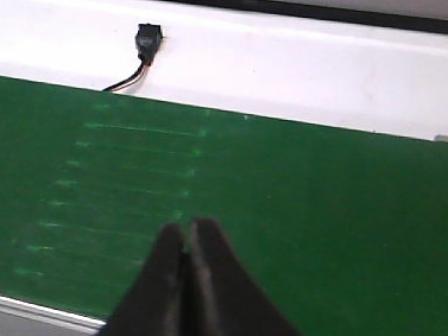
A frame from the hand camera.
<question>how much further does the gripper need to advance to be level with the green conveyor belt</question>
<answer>16.0 cm</answer>
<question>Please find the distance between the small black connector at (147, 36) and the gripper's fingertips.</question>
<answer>40.0 cm</answer>
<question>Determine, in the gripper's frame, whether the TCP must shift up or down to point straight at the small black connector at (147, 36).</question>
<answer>down</answer>
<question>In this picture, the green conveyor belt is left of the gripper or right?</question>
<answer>right</answer>
